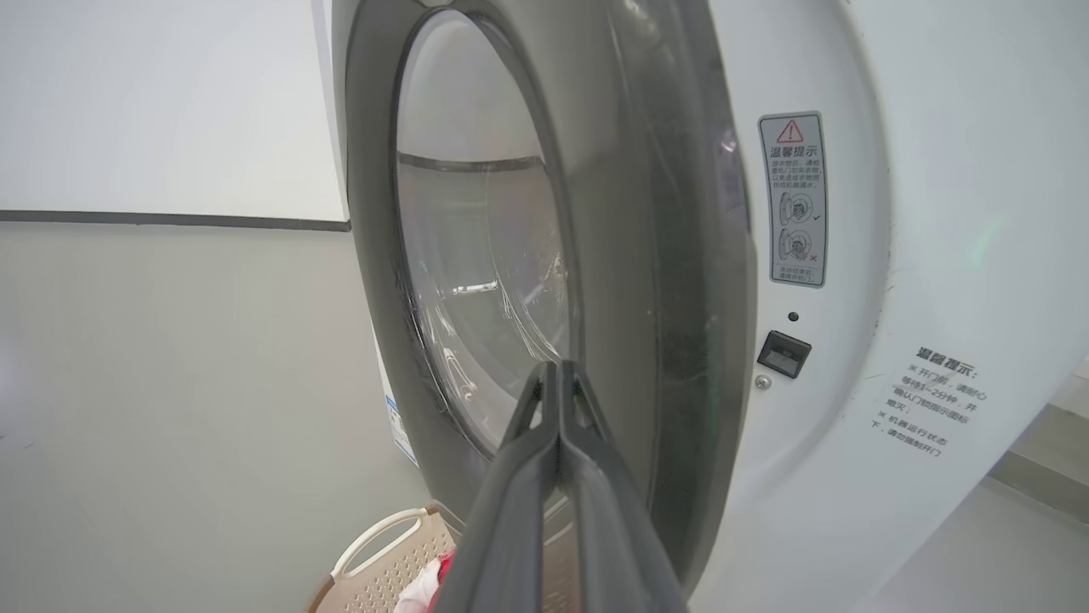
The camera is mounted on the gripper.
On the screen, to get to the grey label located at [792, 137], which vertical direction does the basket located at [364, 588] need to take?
Up.
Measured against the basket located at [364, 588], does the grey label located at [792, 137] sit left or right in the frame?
Right.
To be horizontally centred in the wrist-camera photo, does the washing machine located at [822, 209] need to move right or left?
Left.
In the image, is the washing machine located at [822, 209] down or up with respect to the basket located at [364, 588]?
Up.
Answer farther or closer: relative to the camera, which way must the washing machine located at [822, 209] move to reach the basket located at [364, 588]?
Farther.
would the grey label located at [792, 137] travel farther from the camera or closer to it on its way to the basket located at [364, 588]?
Farther.
